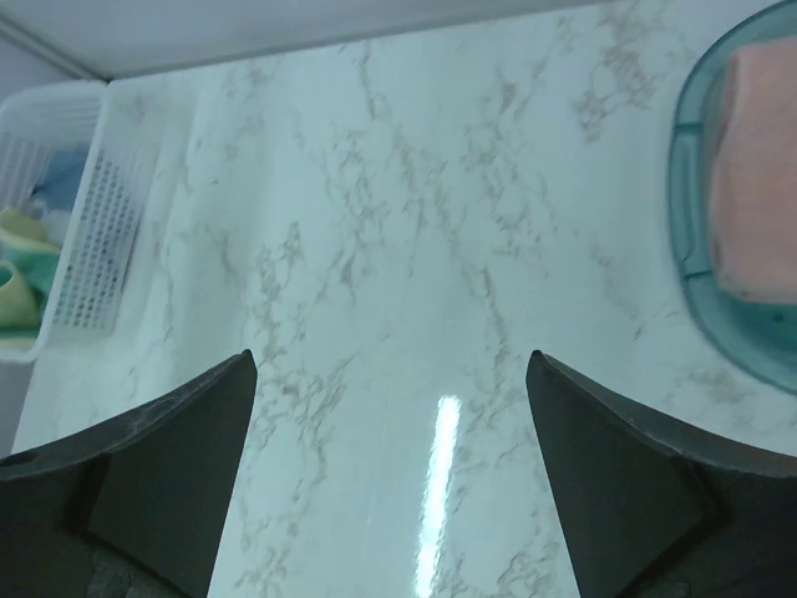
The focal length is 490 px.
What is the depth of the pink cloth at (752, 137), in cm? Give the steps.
True span ≈ 15.7 cm
Opposite edges: (752, 45), (752, 299)
Span in the image = 299 - 45 = 254 px
Distance = focal length * true span / span in the image = 490 * 15.7 / 254 = 30.3 cm
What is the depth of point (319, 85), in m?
0.572
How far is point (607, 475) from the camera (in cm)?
9.6
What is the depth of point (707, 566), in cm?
6.6
